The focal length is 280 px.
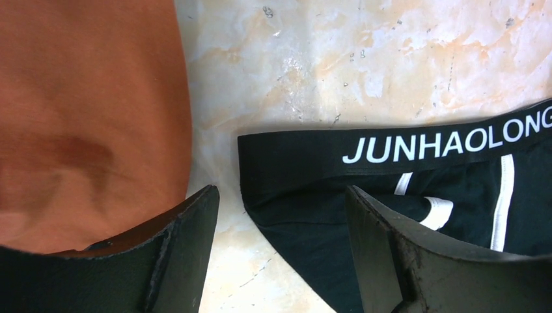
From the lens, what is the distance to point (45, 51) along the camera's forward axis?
95 mm

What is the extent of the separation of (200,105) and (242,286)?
11.8 cm

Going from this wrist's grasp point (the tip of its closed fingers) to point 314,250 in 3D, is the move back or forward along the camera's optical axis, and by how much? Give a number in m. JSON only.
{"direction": "forward", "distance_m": 0.033}

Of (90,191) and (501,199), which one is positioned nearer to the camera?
(90,191)

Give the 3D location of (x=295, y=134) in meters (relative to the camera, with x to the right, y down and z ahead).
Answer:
(0.008, -0.012, 0.154)

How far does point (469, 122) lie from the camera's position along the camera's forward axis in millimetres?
193

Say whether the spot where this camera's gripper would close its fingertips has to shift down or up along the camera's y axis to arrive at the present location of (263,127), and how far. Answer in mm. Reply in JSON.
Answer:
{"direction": "up", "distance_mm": 35}

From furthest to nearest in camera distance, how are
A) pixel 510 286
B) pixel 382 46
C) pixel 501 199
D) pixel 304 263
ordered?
pixel 501 199
pixel 304 263
pixel 382 46
pixel 510 286

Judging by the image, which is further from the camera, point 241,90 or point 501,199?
point 501,199

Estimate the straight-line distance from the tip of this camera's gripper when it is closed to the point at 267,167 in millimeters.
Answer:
15

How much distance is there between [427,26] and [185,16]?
137 mm

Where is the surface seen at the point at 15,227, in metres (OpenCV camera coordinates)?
(-0.107, 0.029, 0.113)

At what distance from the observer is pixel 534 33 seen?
0.20 metres

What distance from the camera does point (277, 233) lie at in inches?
6.62

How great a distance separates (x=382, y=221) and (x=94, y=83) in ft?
0.39

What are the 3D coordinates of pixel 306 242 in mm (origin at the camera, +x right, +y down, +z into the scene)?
(16, 54, 177)

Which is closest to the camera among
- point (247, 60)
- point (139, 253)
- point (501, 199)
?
point (139, 253)

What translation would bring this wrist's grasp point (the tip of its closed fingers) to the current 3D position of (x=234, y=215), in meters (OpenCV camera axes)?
(-0.027, 0.015, 0.014)

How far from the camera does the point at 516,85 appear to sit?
0.20 m

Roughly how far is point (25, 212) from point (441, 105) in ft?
0.76

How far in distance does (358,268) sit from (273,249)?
70 mm

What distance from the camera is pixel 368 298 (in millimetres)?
109

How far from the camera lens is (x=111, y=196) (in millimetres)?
131

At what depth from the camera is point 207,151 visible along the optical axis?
0.480 ft

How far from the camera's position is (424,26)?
0.17m

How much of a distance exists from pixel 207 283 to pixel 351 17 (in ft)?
0.57

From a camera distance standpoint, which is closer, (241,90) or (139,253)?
(139,253)
